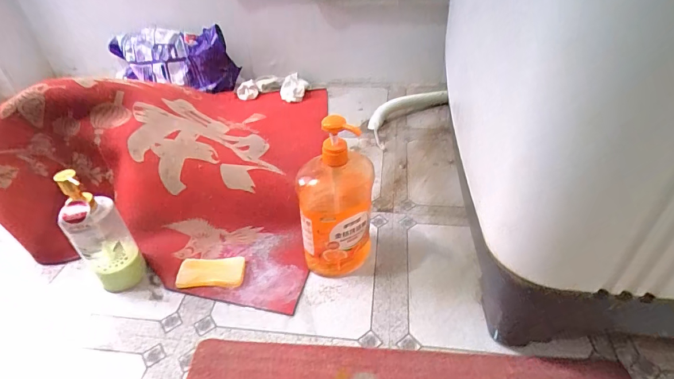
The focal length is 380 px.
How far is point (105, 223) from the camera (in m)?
0.559
